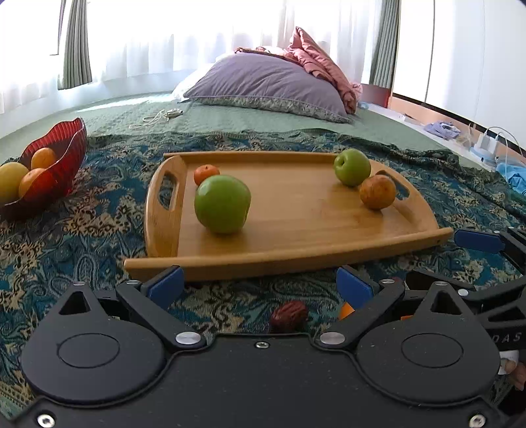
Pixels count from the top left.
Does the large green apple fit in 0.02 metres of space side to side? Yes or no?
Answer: no
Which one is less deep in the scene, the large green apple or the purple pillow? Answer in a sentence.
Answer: Of the large green apple and the purple pillow, the camera is closer to the large green apple.
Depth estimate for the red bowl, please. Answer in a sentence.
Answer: The depth of the red bowl is 0.254 metres.
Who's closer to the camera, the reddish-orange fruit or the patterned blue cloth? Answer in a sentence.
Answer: Looking at the reddish-orange fruit and the patterned blue cloth, what sits nearer the lens is the patterned blue cloth.
